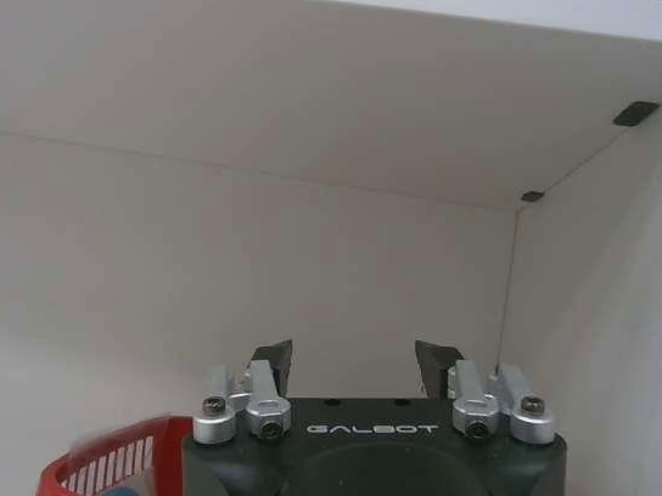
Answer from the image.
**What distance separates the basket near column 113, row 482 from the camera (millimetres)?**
approximately 297 mm

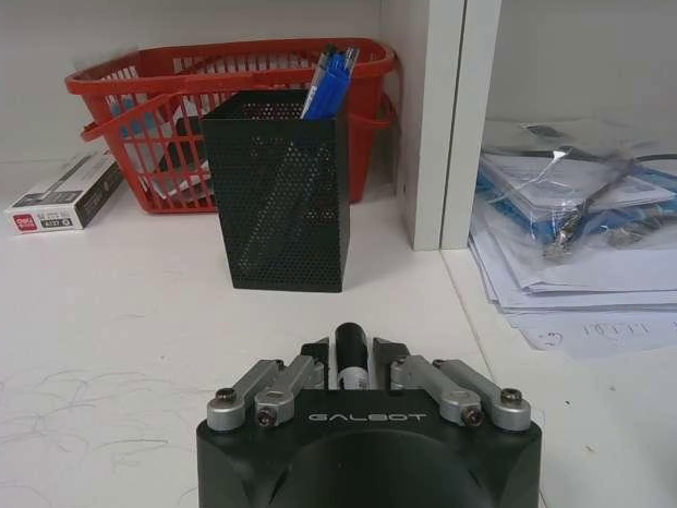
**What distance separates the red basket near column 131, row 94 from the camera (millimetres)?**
approximately 294 mm

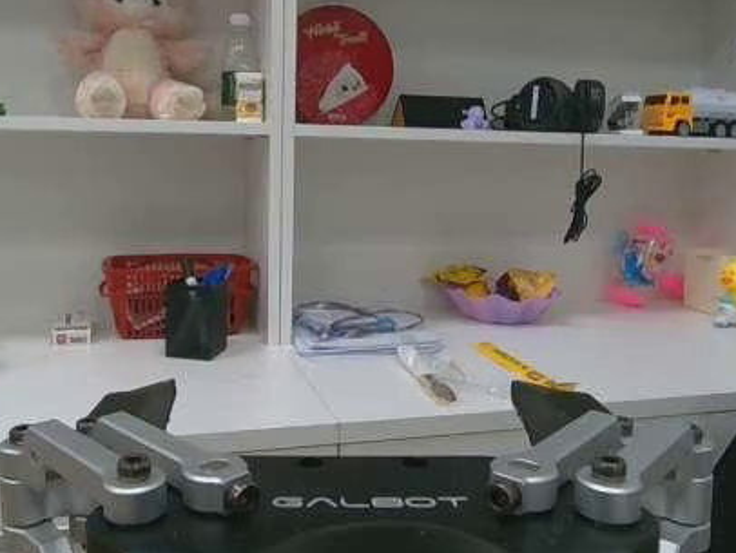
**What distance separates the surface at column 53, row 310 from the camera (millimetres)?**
approximately 1221 mm

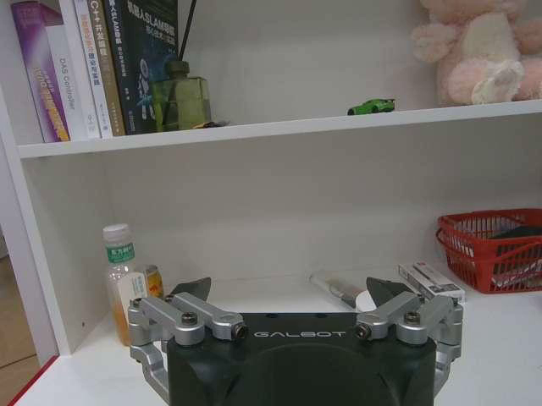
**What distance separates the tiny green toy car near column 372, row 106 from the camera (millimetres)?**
approximately 536 mm

